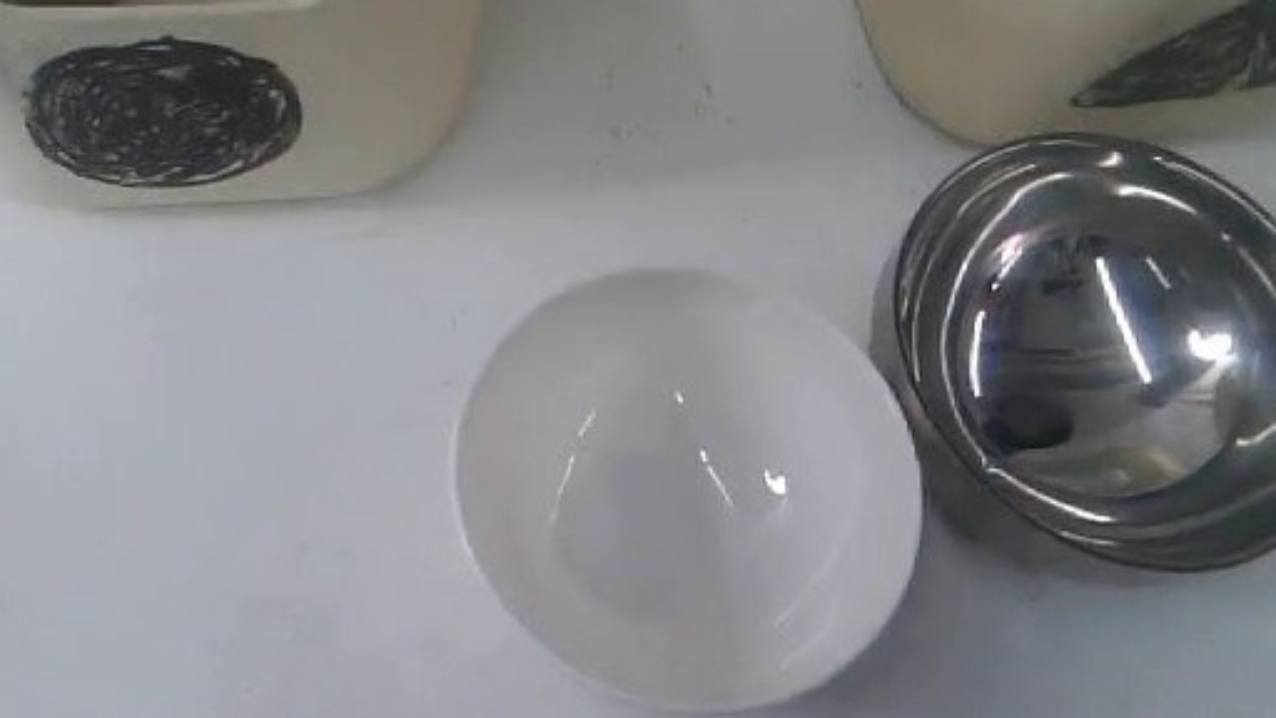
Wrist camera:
Do you know how wide the small white bowl at 689,494 is? Measure in m. Number only.
0.111
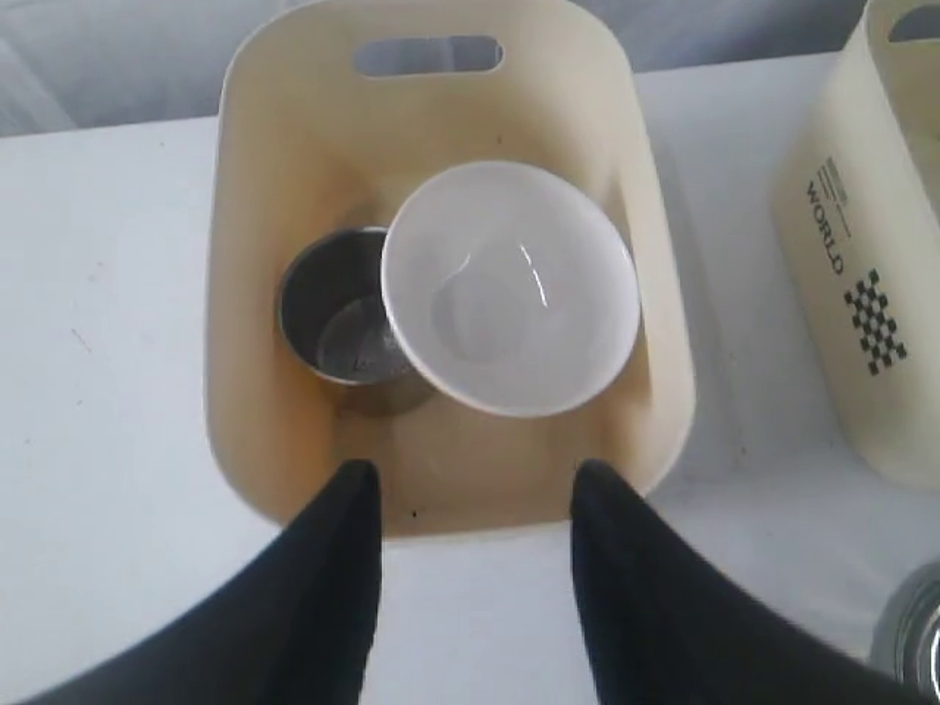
Do you know how wide the bowl at 510,287 is? Measure in m. Number only.
0.110
